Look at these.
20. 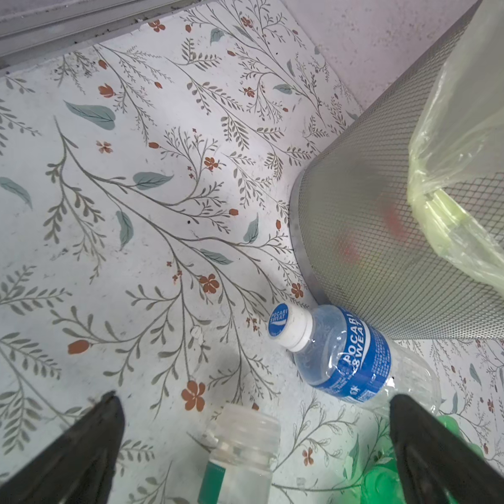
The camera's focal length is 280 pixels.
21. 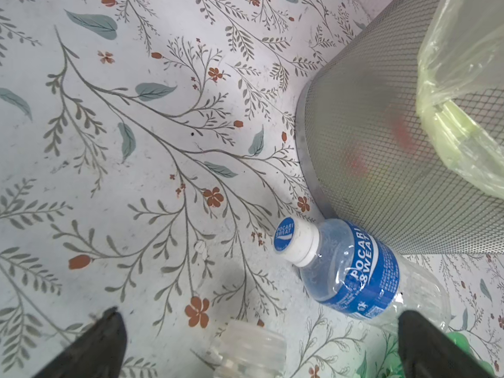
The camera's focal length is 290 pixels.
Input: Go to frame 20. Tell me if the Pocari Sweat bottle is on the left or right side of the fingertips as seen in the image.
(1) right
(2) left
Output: (1)
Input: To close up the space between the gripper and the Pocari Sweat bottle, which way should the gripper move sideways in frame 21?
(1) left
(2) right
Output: (2)
